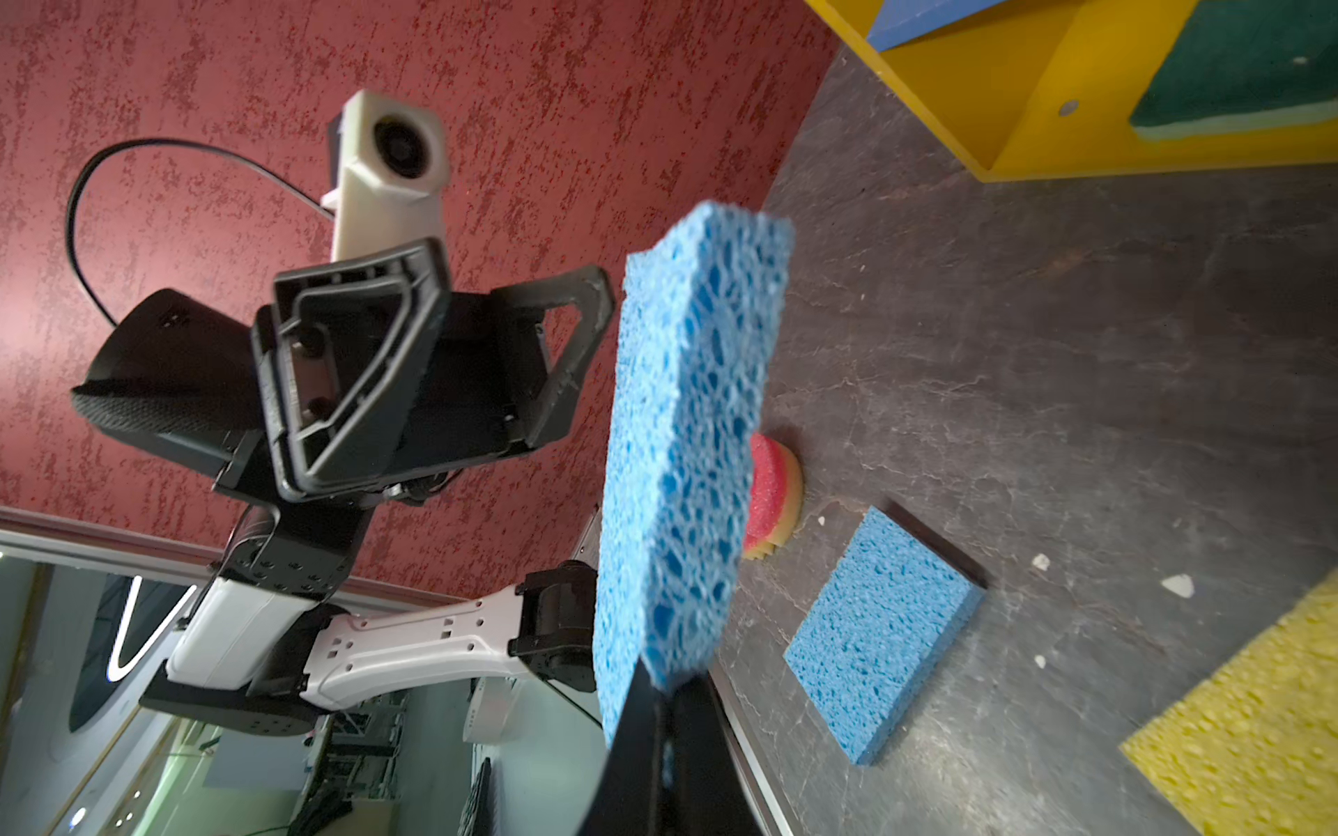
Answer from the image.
**What is the longest measurement of the blue sponge at 889,614?
A. 11.8 cm
B. 6.3 cm**
A

**Camera distance of the blue sponge at 889,614?
A. 27.8 cm
B. 59.6 cm**
A

